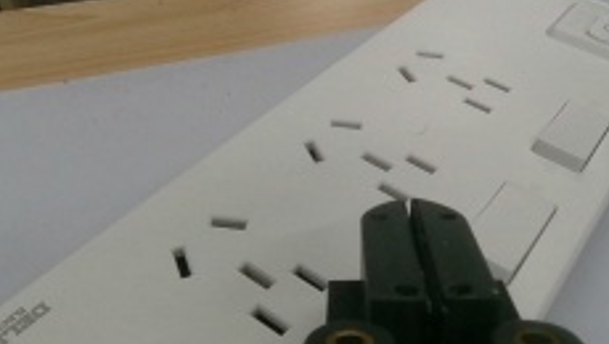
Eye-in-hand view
Prompt: How far into the scene is the white power strip near (345,181), counting from the camera? In centimeters, please. A rough figure will do.
Response: Approx. 14 cm

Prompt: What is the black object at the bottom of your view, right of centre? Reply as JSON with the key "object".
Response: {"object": "gripper"}

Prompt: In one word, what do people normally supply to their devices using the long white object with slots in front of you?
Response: Electricity

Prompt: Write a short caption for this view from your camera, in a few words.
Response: Gripper above a white power strip

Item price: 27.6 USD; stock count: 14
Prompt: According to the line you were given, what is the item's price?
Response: 27.6 USD

